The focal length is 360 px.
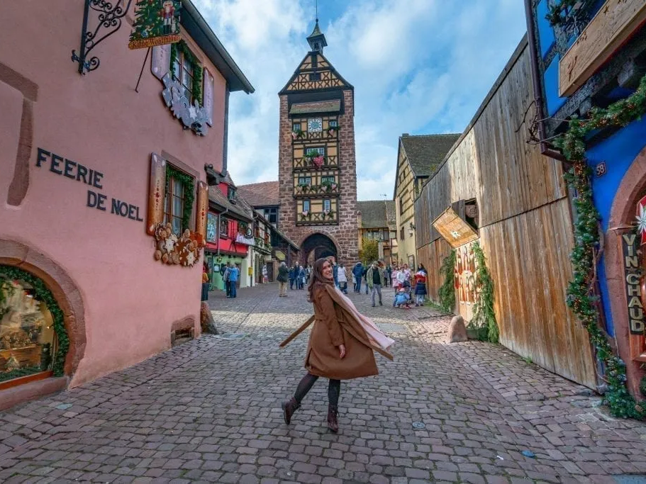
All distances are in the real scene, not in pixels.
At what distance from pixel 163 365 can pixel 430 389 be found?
385cm

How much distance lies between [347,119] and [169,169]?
2746 cm

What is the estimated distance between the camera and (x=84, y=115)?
177 inches

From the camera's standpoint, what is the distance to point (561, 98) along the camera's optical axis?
4332mm

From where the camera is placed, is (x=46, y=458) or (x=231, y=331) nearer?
(x=46, y=458)

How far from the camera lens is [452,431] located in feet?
10.9

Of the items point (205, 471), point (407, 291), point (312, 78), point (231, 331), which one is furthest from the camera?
point (312, 78)

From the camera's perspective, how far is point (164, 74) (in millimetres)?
6269

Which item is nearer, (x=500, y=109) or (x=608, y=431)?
(x=608, y=431)

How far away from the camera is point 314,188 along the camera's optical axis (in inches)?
1245

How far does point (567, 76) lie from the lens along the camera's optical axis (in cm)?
397

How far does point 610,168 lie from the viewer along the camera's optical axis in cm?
384

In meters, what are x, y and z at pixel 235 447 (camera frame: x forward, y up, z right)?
(2.95, -1.69, -0.72)

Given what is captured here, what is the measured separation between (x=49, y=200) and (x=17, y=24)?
6.00 ft

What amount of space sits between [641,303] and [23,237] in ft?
20.2

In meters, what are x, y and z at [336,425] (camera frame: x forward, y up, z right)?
(3.27, -1.66, 0.12)

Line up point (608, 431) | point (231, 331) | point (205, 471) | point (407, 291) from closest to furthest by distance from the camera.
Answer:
point (205, 471), point (608, 431), point (231, 331), point (407, 291)

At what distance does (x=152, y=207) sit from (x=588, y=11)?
6165 millimetres

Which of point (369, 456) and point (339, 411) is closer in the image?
point (369, 456)

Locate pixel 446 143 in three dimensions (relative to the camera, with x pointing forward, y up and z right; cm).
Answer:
(2291, 616, 769)

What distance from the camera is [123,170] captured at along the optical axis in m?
5.26

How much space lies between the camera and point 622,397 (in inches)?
140

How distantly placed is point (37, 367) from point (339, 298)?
11.8 feet
